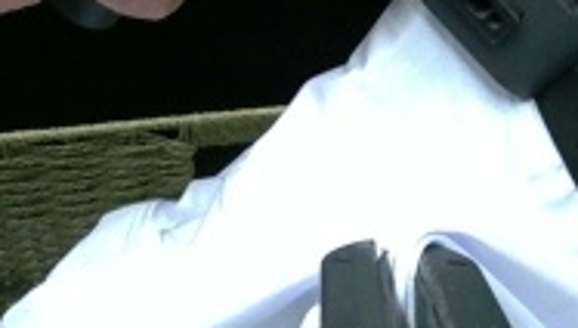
Q1. whats closer to the camera point (187, 125) or point (409, 131)
A1. Point (409, 131)

Q2. What distance is the white cloth at (292, 261) from the camera at?
A2. 149 mm

Q3. Is point (533, 199) more than 70 mm from where the picture was taken? Return a boolean.
A3. True

Q4. Which is the far one, point (523, 122) or point (443, 298)?
A4. Point (523, 122)

